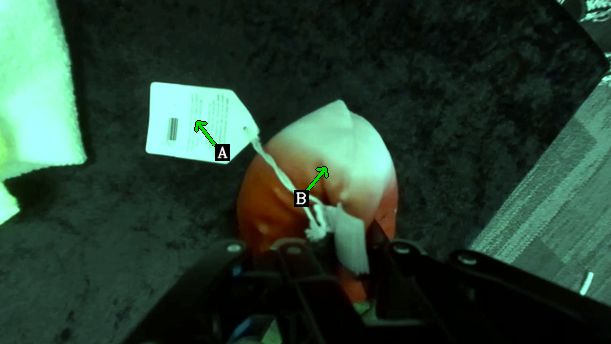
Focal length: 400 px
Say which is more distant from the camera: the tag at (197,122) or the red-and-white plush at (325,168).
The tag

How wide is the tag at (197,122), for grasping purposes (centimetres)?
3.2 cm

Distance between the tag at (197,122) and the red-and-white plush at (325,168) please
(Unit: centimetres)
6.6 cm

